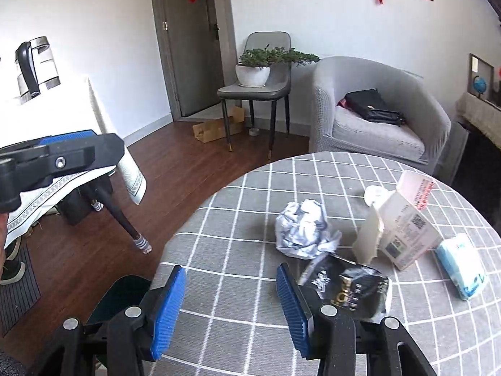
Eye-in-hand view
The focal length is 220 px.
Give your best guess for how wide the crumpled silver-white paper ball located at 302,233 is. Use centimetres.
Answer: 4.7 centimetres wide.
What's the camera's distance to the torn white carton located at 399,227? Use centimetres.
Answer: Somewhere near 14.1 centimetres.
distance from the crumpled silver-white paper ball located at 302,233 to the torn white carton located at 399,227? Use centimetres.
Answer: About 8.5 centimetres, straight-line.
